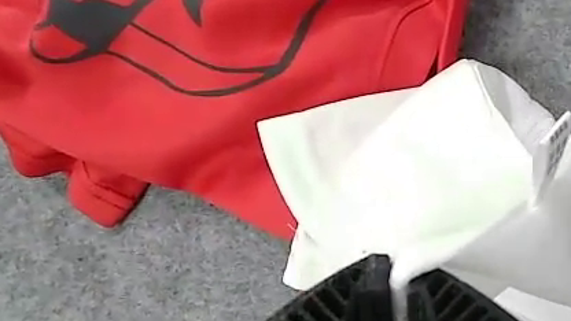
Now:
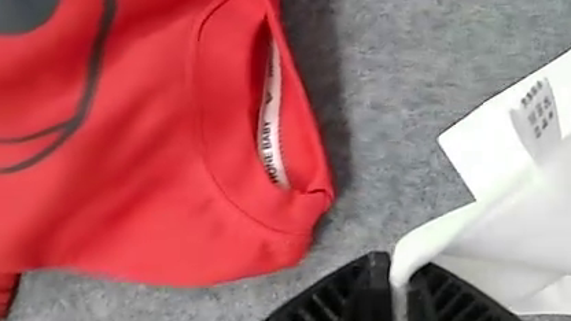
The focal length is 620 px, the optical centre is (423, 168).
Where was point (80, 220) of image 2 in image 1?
[231, 157]
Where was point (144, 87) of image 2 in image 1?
[339, 58]
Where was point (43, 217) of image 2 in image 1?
[206, 143]
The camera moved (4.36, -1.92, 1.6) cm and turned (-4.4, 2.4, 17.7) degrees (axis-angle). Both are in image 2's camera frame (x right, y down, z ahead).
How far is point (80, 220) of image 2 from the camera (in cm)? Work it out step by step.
Match in image 1: (231, 157)
Lens distortion: small
With the camera's turn undone = (231, 157) rotated by (4.4, -2.4, -17.7) degrees = (201, 173)
Parallax in x = 201 - 80 = 121 px
Pixels from centre = 201 - 423 = -222 px
Depth = (focal length * move right - pixels from centre * move ahead) / parallax = (620 * 4.36 - (-222) * 1.6) / 121 = (2703.2 - (-355.2)) / 121 = 3058.4 / 121 = 25.3 cm
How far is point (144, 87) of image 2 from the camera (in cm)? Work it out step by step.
Match in image 1: (339, 58)
Lens distortion: small
With the camera's turn undone = (339, 58) rotated by (4.4, -2.4, -17.7) degrees = (274, 44)
Parallax in x = 274 - 144 = 130 px
Pixels from centre = 274 - 423 = -149 px
Depth = (focal length * move right - pixels from centre * move ahead) / parallax = (620 * 4.36 - (-149) * 1.6) / 130 = (2703.2 - (-238.4)) / 130 = 2941.6 / 130 = 22.6 cm
